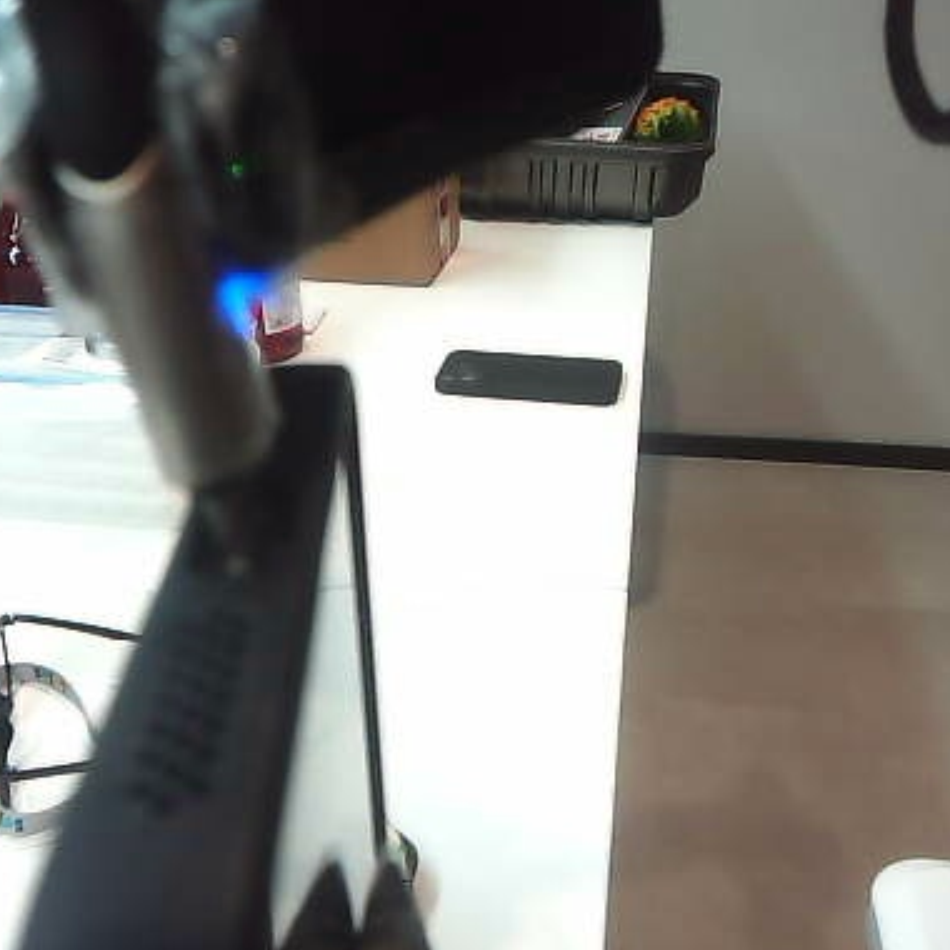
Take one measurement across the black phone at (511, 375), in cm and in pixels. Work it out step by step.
Physical size ≈ 16.3 cm
Opposite edges: (439, 371), (621, 383)
Apparent size = √((621 − 439)² + (383 − 371)²) = 182 px
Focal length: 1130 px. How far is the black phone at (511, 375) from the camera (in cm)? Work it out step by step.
Distance from the camera = focal length × physical size ÷ apparent size = 1130 × 16.3 ÷ 182 = 101.2 cm
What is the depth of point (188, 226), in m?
0.062
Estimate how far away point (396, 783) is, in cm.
58.9
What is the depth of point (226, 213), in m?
0.064
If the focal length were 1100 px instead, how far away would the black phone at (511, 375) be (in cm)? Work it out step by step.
Distance from the camera = focal length × physical size ÷ apparent size = 1100 × 16.3 ÷ 182 = 98.5 cm
